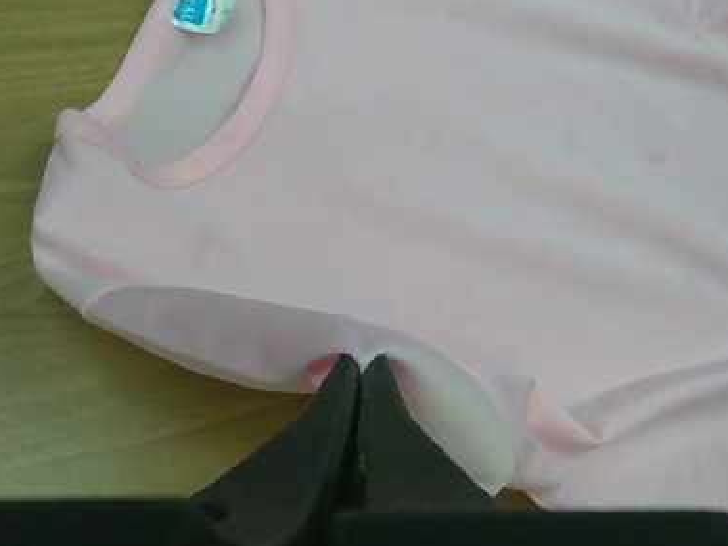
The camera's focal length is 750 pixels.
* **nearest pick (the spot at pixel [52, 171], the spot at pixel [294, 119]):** the spot at pixel [52, 171]
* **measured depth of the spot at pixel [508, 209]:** 384 mm
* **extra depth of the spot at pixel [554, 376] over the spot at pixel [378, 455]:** 271 mm
